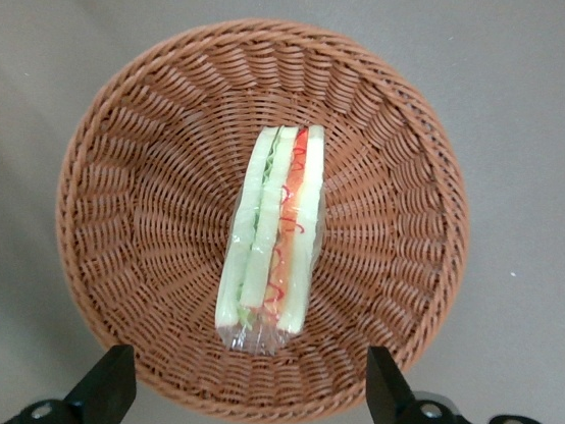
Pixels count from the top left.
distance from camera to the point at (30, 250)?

around 13.8 inches

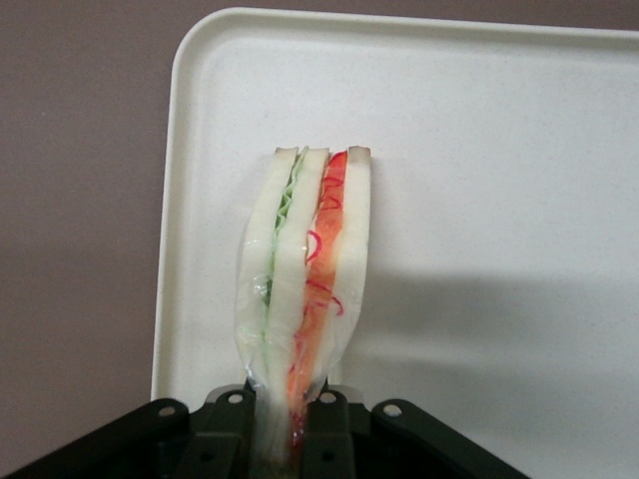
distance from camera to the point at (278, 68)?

around 8.0 inches

